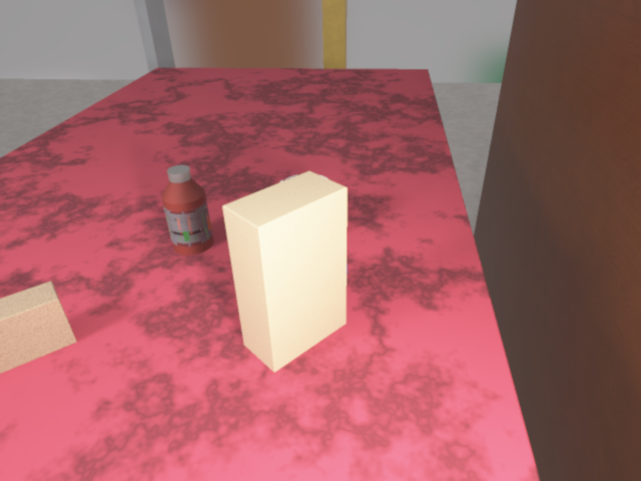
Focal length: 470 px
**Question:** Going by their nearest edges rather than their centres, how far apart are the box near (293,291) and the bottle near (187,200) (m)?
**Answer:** 0.20

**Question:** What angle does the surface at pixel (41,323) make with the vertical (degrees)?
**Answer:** 0

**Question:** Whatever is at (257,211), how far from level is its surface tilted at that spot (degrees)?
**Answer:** 0

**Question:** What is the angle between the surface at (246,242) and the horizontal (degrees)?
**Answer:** 90

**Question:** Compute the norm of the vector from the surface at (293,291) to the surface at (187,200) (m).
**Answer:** 0.26

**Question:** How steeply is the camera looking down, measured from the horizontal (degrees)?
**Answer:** 33

